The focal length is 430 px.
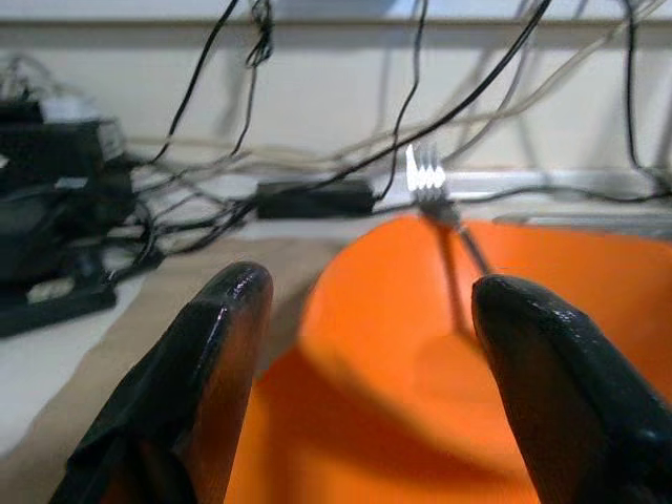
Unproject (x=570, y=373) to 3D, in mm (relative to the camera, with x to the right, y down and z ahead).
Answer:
(36, 19, 65)

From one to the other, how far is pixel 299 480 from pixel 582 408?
0.144 meters

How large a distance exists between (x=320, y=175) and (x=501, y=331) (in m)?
0.437

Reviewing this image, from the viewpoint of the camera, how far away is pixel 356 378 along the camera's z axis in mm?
152

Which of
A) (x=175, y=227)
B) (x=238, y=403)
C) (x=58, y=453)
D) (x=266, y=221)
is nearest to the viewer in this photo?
(x=238, y=403)

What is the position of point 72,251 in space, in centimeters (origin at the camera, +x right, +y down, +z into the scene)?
(-20.5, -0.1, 32.6)

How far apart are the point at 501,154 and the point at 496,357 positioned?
19.80 inches

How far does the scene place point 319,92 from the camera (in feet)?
1.619

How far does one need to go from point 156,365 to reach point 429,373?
7.34 inches

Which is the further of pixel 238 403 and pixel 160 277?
pixel 160 277

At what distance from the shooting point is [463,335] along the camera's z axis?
0.255m

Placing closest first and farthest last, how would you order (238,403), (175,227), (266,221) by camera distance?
(238,403), (175,227), (266,221)

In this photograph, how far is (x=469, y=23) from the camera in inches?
17.98

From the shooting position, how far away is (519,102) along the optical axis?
0.510 meters

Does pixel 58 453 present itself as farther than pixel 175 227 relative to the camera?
No

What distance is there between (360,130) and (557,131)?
0.249 metres

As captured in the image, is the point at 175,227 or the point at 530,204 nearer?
the point at 175,227

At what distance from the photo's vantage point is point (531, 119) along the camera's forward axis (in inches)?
20.52

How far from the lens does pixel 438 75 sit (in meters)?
0.486

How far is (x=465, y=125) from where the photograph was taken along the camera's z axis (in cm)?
51.8

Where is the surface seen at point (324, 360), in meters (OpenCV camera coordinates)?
(-0.005, 0.039, 0.154)

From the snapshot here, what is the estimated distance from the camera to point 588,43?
0.479m

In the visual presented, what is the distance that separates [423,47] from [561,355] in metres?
0.480
